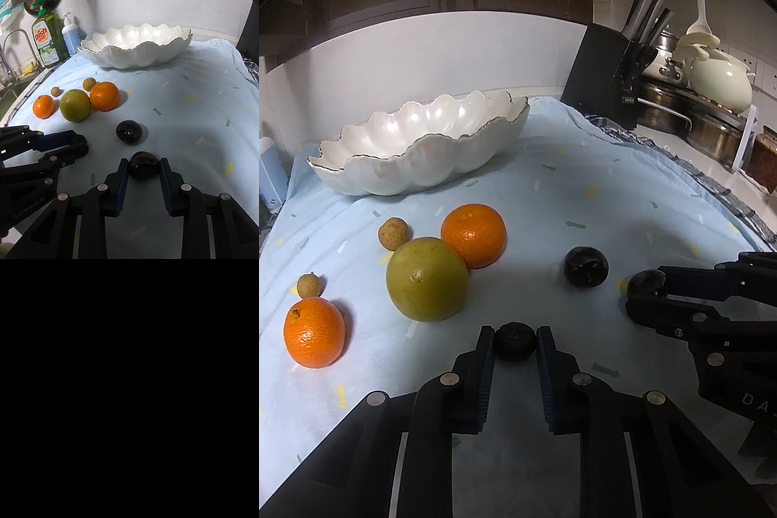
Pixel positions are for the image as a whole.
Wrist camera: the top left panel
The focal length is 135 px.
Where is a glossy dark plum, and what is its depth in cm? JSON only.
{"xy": [143, 168], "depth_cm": 10.9}
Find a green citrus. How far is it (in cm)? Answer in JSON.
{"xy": [75, 106], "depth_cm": 16.2}
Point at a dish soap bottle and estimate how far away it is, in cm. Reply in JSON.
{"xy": [47, 39], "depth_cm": 30.6}
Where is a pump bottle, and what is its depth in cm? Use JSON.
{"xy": [69, 34], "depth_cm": 33.7}
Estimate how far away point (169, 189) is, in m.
0.078
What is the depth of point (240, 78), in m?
0.227
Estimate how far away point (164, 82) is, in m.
0.224
